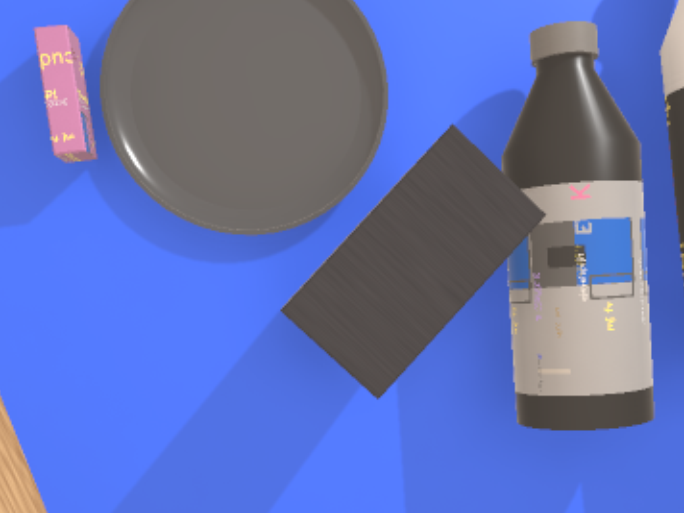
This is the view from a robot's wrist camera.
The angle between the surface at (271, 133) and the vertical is 90 degrees.
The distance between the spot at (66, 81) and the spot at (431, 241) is 0.19 m.
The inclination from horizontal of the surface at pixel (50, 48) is 0 degrees.
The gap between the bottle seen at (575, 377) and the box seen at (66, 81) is 0.18 m.
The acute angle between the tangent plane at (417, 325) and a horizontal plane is 0 degrees.
